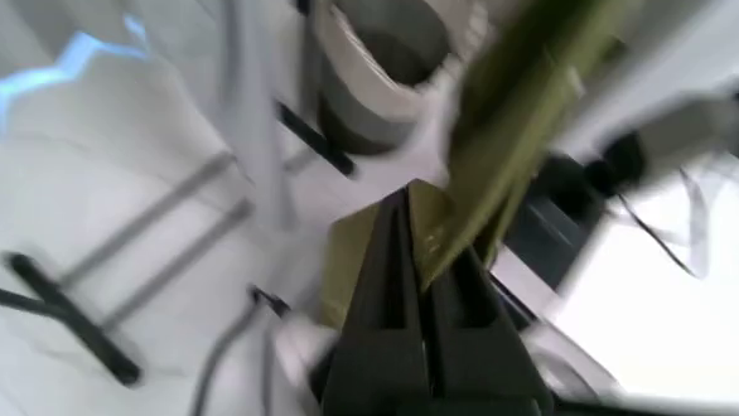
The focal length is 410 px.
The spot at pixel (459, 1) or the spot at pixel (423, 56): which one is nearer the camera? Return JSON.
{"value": "spot at pixel (459, 1)"}

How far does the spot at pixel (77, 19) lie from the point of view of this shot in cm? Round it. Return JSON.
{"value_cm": 109}

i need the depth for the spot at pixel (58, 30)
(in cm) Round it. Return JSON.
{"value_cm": 106}

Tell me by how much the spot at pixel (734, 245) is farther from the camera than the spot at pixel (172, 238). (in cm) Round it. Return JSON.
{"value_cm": 19}

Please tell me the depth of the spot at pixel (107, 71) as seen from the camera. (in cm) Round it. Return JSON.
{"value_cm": 115}

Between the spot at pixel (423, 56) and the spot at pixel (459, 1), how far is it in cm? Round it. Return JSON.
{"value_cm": 26}

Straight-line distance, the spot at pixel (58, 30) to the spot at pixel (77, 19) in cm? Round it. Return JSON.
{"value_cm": 6}

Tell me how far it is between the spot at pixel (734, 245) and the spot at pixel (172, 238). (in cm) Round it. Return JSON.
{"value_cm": 158}

